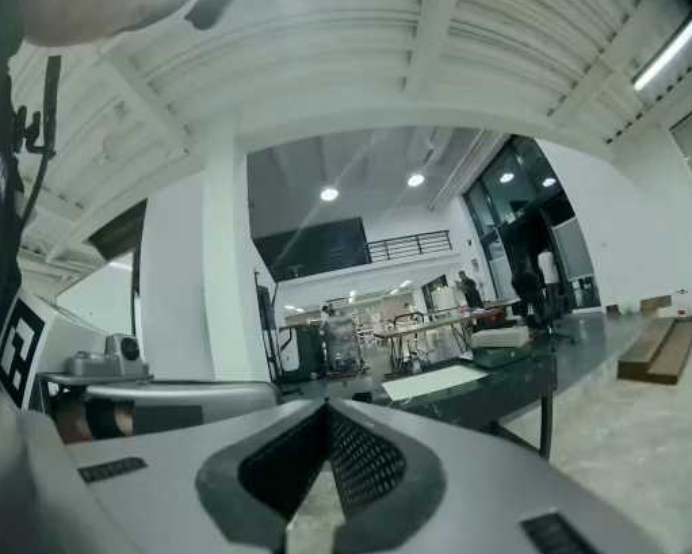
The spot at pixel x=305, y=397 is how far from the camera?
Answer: About 2.37 metres
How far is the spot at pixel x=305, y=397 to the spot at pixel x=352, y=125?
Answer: About 2.99 metres
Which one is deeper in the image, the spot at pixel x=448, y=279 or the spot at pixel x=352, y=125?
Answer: The spot at pixel x=448, y=279
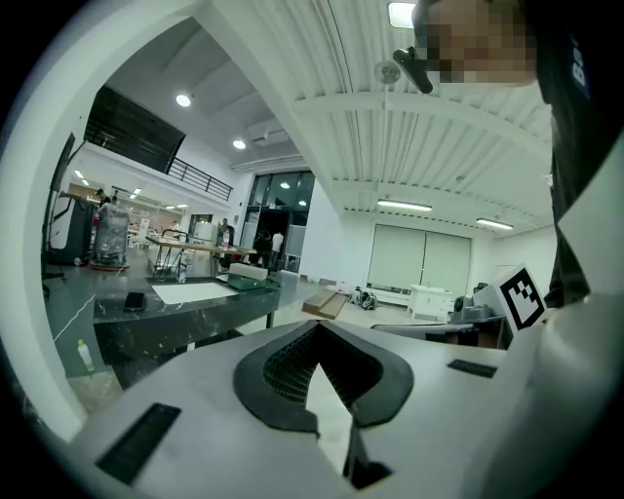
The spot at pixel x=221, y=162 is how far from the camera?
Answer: About 5.50 metres
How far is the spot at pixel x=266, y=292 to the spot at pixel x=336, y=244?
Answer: About 4.19 metres
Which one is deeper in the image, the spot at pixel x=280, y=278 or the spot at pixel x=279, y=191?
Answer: The spot at pixel x=279, y=191
